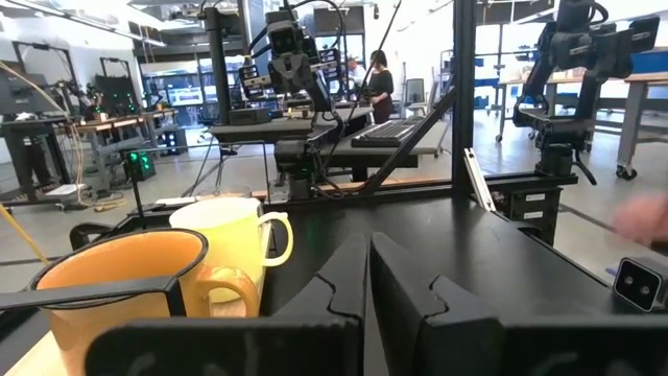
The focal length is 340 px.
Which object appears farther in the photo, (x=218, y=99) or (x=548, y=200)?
(x=218, y=99)

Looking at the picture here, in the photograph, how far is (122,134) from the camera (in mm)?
4672

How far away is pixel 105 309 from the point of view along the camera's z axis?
20.8cm

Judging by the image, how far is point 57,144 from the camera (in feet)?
12.516

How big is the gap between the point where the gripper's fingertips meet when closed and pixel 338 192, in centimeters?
67.3

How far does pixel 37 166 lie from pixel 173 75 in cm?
224.3

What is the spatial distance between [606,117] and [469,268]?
4862 millimetres

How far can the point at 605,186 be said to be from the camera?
321.8 cm

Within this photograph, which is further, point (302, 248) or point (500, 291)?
point (302, 248)

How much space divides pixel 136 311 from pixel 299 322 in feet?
0.750

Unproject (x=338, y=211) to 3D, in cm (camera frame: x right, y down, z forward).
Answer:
(0.4, 4.3, 71.5)

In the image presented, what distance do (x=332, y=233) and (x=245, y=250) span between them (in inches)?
10.98

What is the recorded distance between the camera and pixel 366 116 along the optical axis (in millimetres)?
1497

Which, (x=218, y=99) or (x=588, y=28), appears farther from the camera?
(x=218, y=99)

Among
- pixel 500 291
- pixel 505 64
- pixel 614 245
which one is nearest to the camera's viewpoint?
pixel 500 291

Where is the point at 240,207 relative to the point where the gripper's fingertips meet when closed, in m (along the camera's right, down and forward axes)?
(-0.114, -0.002, 0.256)

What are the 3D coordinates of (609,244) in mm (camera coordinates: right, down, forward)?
(1759, 347, 2159)

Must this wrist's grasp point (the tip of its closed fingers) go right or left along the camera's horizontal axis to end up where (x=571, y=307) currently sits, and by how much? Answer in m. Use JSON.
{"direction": "right", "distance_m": 0.253}

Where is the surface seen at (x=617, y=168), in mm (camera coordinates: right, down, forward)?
(2978, -240, 3546)

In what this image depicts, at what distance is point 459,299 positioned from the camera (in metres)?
0.064

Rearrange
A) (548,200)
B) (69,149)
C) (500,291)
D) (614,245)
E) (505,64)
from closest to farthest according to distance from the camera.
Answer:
(500,291), (548,200), (614,245), (69,149), (505,64)

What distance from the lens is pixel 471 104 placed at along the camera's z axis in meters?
0.723

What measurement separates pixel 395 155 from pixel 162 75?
5426 millimetres

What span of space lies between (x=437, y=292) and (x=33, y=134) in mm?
4897

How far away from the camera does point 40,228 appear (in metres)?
3.168

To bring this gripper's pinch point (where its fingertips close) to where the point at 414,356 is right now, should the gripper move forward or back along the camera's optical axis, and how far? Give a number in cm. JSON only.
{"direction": "back", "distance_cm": 4.6}

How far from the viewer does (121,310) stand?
211mm
